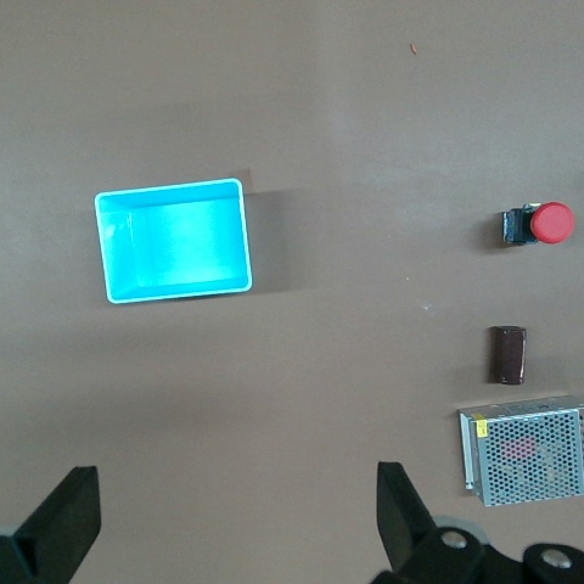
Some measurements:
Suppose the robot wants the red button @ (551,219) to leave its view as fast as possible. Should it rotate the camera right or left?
left
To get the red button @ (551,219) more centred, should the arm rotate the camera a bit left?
no
